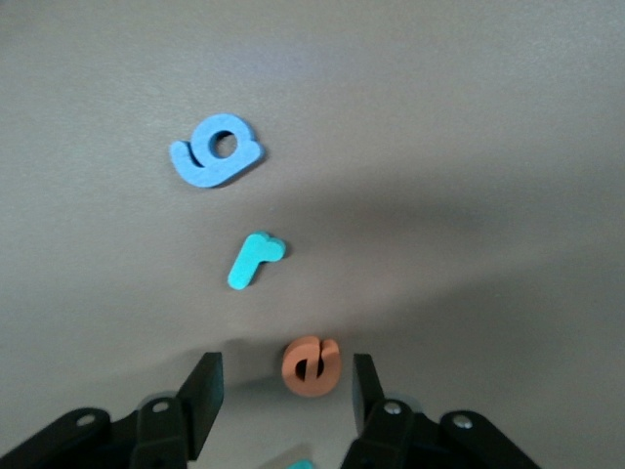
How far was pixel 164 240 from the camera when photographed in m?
0.162

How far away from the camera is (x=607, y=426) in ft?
0.586

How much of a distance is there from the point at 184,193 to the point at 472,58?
13.1 cm

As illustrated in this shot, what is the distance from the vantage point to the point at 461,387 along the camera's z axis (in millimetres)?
175

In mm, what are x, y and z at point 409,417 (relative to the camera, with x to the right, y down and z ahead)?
(28, 53, 109)

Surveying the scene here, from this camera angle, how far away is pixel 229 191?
0.523 ft

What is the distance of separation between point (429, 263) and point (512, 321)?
0.048m

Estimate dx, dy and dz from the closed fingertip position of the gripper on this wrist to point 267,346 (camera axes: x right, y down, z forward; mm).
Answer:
(-11, -10, 7)

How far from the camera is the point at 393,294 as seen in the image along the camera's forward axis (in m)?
0.167

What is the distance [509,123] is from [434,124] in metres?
0.031

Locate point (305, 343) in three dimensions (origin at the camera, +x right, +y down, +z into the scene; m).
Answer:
(-0.004, 0.047, 0.165)

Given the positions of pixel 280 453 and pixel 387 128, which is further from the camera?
pixel 280 453

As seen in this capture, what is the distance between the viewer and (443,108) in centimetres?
15.5

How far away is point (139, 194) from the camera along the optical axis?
0.522 ft

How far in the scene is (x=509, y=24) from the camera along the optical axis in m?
0.149

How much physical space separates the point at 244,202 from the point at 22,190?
94mm

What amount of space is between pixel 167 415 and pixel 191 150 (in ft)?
0.317

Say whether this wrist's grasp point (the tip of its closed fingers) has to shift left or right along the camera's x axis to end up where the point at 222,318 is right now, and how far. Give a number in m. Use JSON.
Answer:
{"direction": "left", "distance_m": 0.031}

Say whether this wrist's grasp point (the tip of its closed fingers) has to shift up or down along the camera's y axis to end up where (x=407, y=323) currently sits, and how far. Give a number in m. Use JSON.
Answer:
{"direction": "up", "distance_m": 0.020}

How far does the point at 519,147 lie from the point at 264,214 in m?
0.111

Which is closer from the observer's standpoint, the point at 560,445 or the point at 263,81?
the point at 263,81

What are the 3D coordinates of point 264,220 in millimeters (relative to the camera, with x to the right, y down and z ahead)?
(-22, -7, 162)

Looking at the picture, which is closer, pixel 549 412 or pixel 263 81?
pixel 263 81

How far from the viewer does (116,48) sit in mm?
150

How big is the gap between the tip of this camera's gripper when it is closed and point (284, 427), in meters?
0.034
